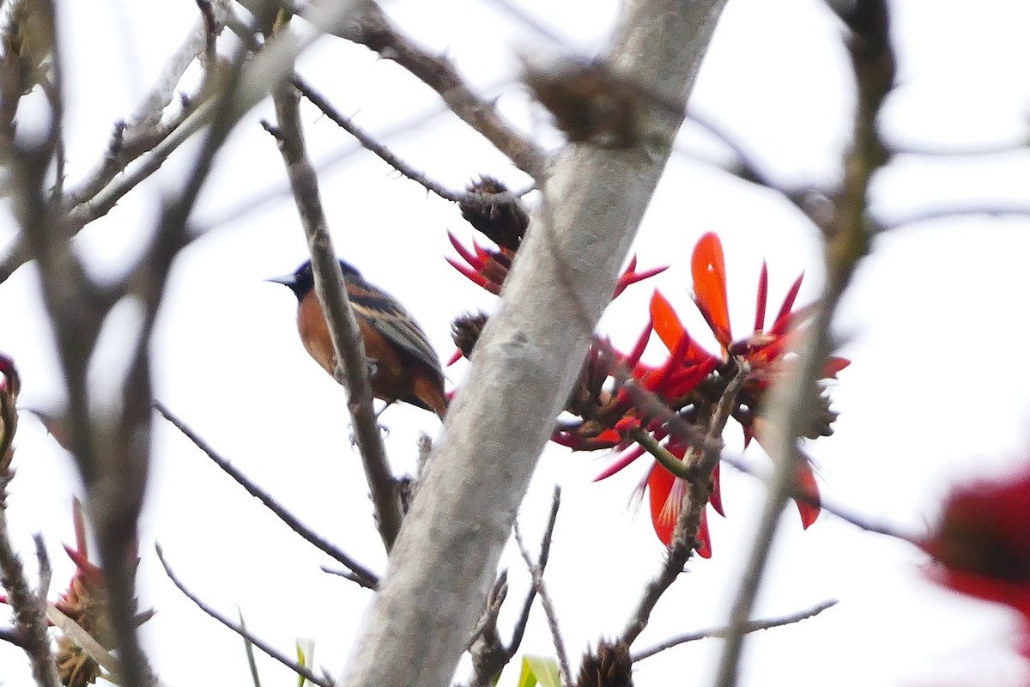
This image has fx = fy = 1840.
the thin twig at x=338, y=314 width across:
1.2 centimetres
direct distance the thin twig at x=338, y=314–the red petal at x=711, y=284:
18.9 centimetres
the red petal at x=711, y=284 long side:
5.7 centimetres
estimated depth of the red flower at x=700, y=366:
87.3 centimetres
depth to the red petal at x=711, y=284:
92.1 centimetres
